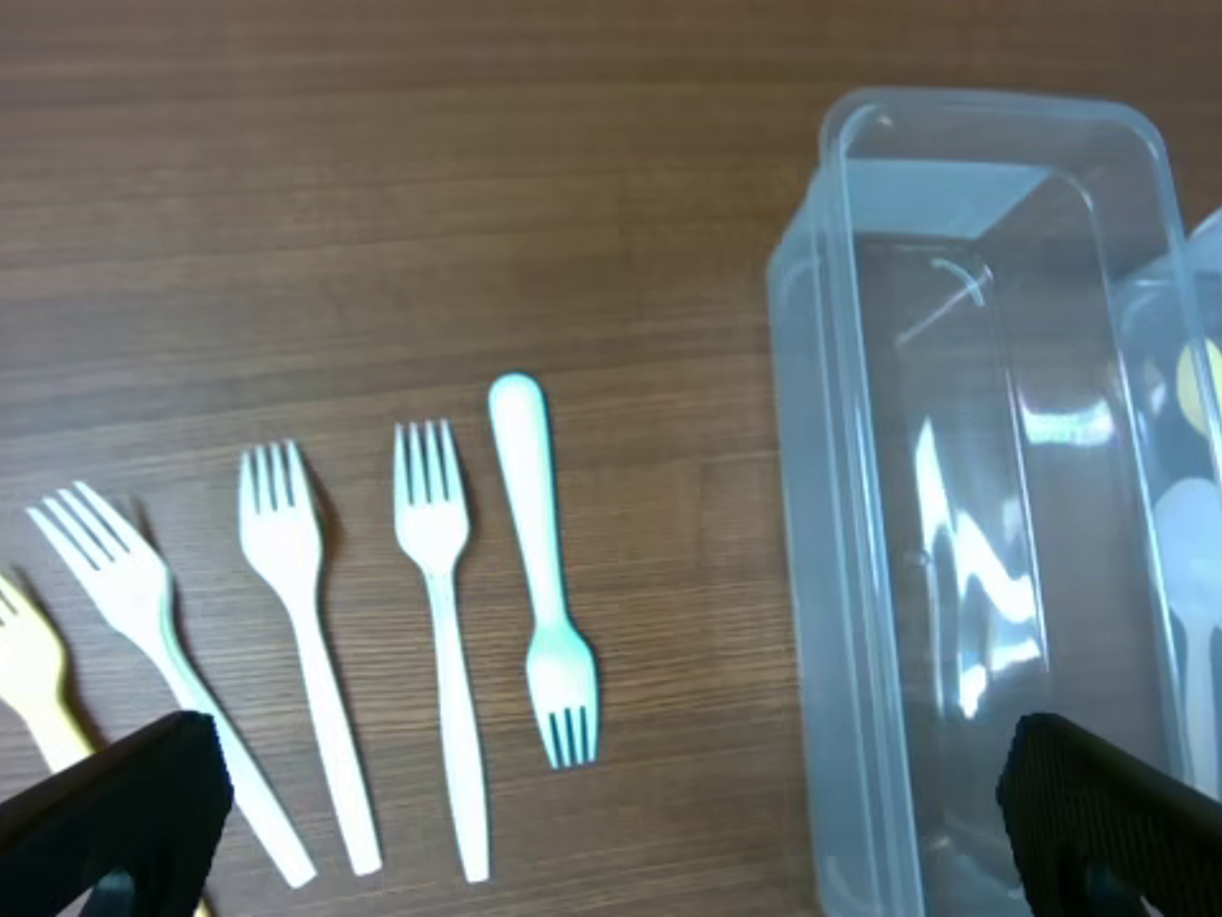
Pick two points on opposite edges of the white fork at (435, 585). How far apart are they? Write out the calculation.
Real size ≈ 15.2 cm
Opposite edges: (425, 429), (451, 815)
Apparent size = √((451 - 425)² + (815 - 429)²) = 387 px
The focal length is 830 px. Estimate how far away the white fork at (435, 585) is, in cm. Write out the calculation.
Depth = focal length × real size / apparent size = 830 × 15.2 / 387 = 32.6 cm
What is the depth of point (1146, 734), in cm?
35.7
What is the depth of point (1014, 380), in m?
0.382
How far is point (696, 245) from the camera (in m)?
0.376
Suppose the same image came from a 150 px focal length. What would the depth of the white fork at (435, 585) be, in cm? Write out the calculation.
Depth = focal length × real size / apparent size = 150 × 15.2 / 387 = 5.9 cm
